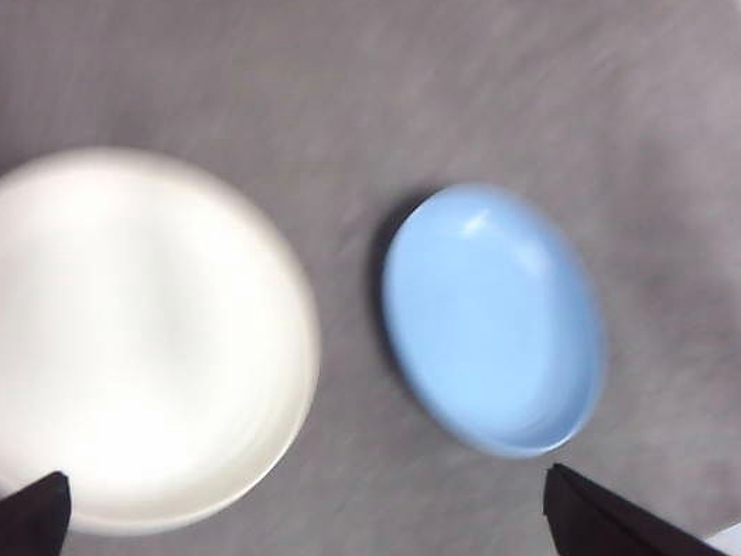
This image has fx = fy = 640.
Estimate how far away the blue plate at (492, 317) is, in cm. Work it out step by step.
Physical size ≈ 20.0 cm
Edges: (432, 197), (556, 446)
Size in the image = √((556 − 432)² + (446 − 197)²) = 278 px
Depth = focal length × physical size / size in the image = 640 × 20.0 / 278 = 46.0 cm
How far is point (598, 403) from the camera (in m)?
0.535
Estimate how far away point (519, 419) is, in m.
0.469
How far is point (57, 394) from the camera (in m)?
0.335
